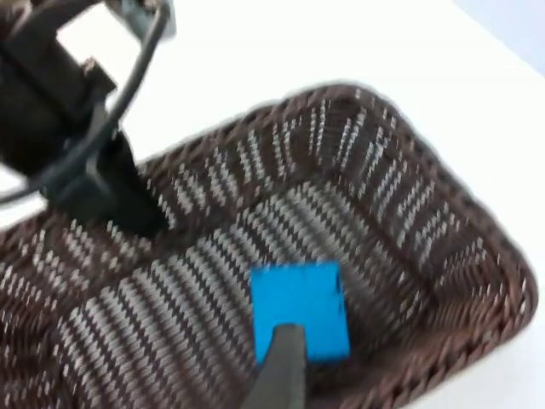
farther from camera (the spot at pixel 374,230 vs the spot at pixel 502,104)	spot at pixel 502,104
camera-to-spot at pixel 379,101 distance (meters)	0.429
the spot at pixel 225,378 distance from lens (meters)	0.418
